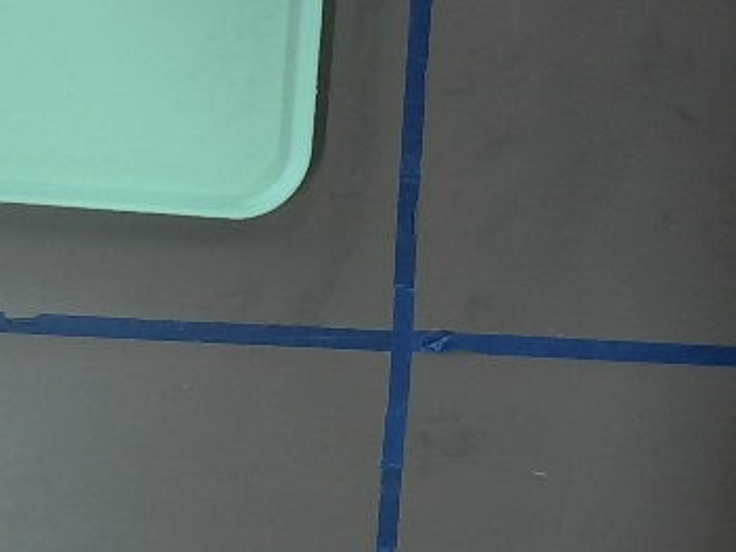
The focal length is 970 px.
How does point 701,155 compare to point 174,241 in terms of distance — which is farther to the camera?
point 701,155

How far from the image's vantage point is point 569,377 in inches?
19.14

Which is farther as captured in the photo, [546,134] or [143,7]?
[546,134]

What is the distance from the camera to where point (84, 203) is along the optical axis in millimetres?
435

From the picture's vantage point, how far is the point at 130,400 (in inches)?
17.86

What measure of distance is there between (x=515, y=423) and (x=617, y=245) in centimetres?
9.9

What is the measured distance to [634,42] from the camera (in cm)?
48.1

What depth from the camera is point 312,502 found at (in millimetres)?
471

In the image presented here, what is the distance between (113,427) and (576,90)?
272mm

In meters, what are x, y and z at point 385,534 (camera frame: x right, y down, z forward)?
(0.009, 0.127, 0.477)

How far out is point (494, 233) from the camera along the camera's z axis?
476 mm

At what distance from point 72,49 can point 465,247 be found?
207 mm

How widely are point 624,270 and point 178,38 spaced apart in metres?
0.24

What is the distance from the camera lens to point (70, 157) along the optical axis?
1.446 ft

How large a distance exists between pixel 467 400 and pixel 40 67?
25.6 centimetres

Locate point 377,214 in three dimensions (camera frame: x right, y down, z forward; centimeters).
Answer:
(0.4, -2.9, 46.7)

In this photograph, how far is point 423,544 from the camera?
480mm

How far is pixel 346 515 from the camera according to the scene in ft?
1.55

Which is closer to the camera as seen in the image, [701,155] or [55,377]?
[55,377]

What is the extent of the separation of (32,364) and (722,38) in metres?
0.36

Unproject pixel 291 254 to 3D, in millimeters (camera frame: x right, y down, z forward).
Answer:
(-36, -10, 461)
